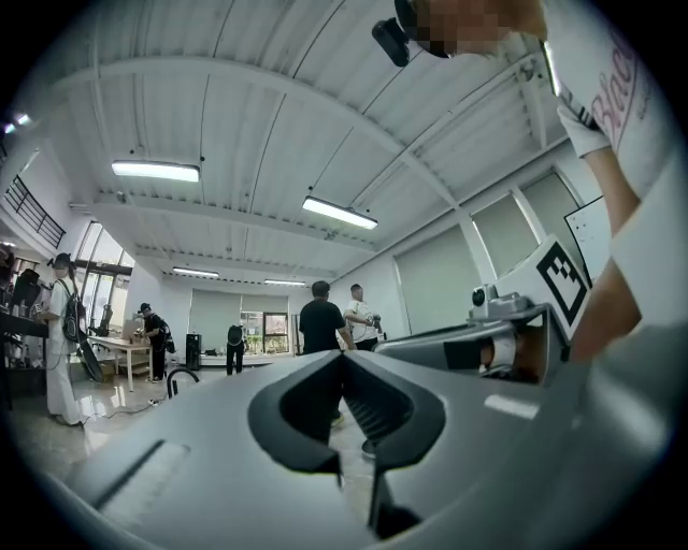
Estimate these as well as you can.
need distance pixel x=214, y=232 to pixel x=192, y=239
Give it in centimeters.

About 58 centimeters.

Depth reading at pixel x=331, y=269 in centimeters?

About 458 centimeters.

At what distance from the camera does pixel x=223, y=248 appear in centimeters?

About 294 centimeters.

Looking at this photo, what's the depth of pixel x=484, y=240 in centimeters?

About 199 centimeters.

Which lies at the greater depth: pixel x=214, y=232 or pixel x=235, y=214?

Pixel x=214, y=232.

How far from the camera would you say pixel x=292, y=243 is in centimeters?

About 313 centimeters.

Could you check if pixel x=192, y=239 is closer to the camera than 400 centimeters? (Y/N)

Y.

